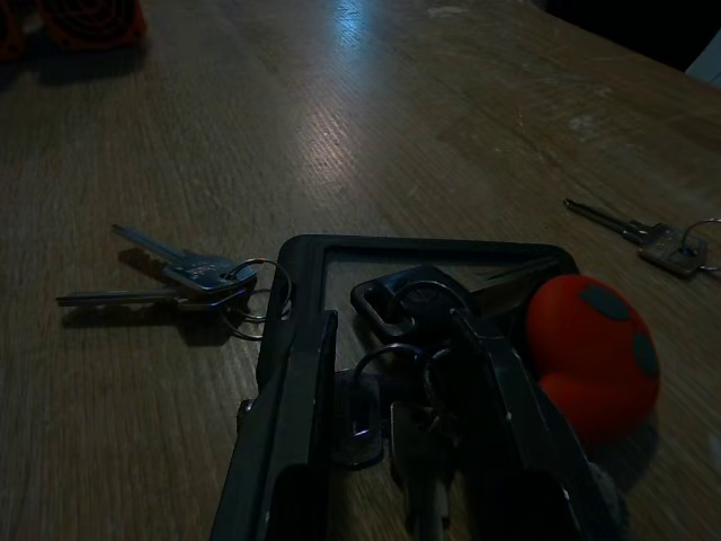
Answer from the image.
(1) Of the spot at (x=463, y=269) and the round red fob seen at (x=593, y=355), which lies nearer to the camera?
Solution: round red fob seen at (x=593, y=355)
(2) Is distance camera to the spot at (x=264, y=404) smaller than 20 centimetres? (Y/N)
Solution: Y.
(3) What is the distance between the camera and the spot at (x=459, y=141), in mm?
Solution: 247
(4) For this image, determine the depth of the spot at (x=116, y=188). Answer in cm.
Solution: 19.8
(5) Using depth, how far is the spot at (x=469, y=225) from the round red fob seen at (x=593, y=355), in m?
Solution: 0.090
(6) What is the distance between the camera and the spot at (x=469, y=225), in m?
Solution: 0.195
